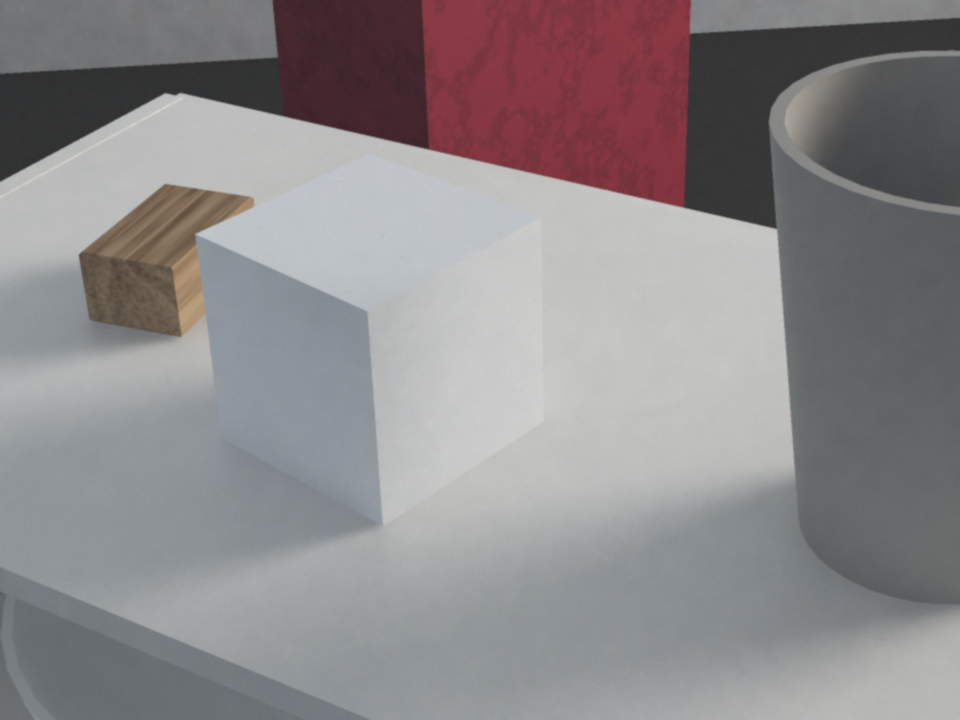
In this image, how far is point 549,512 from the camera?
0.392 meters

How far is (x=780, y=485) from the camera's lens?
398 millimetres

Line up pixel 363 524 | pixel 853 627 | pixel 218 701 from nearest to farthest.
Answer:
1. pixel 853 627
2. pixel 363 524
3. pixel 218 701

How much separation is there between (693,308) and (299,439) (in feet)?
0.412

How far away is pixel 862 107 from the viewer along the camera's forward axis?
367mm

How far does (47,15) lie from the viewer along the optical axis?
11.265ft

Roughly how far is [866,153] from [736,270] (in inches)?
4.61

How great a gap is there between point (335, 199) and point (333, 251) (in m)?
0.026

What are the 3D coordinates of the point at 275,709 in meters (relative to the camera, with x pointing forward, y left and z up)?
(0.529, 0.062, -0.106)

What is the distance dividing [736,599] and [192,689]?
0.230m

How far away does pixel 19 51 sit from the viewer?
3.467 m

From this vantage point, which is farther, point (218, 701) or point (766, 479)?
point (218, 701)

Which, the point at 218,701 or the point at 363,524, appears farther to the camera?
the point at 218,701

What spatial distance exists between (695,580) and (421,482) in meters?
0.067

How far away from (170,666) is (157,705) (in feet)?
0.055

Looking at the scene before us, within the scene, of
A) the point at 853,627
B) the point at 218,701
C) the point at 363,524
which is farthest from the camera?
the point at 218,701

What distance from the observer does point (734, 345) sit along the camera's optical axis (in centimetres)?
45.2

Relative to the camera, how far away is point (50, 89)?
3.407 meters

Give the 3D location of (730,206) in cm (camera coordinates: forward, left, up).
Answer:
(288.4, -41.5, 25.5)

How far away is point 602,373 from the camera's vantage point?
44.2cm

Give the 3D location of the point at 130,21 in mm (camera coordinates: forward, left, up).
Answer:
(3454, 694, 672)

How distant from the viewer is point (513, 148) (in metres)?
1.765

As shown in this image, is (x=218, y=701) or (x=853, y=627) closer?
(x=853, y=627)
